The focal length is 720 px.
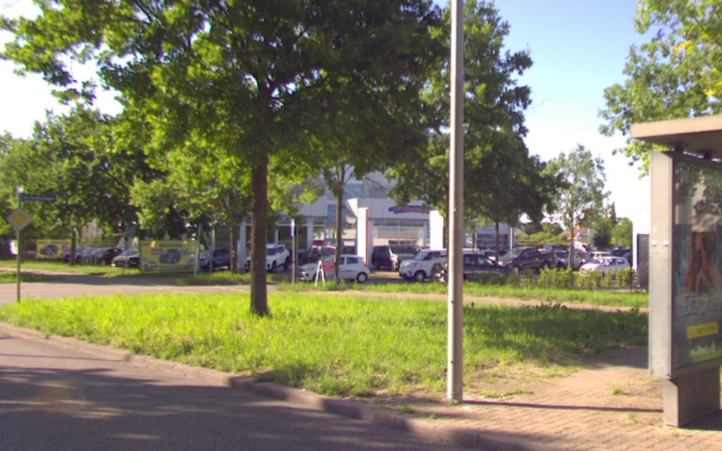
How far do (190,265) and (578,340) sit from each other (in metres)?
34.6

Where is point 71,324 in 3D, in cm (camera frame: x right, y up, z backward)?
(-514, -176, -1388)

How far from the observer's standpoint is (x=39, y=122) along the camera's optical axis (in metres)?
54.0

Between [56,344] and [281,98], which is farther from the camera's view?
[281,98]

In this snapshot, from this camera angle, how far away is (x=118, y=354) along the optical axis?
11108 millimetres

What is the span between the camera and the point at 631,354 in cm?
992

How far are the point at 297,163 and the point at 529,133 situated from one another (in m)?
11.4

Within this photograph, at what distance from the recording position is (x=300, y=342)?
35.9ft

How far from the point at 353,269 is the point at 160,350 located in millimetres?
28766

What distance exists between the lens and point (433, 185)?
24.8 meters

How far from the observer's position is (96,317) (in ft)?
48.9

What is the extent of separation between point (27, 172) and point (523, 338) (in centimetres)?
5016

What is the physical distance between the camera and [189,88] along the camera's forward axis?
1111 centimetres

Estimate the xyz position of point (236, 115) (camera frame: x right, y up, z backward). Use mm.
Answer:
(-2108, 1858, -12964)

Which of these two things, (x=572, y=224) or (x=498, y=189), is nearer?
(x=498, y=189)

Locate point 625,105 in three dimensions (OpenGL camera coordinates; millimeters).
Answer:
(6021, 2680, -15654)

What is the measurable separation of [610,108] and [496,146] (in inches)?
326

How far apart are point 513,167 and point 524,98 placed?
307cm

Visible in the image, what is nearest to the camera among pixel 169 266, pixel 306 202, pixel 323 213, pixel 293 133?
pixel 293 133

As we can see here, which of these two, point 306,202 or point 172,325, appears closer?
point 172,325

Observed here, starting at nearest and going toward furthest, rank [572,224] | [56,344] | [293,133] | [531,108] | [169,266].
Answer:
[293,133]
[56,344]
[531,108]
[572,224]
[169,266]

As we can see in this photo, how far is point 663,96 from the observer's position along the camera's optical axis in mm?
17002

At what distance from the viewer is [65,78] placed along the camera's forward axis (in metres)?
12.3
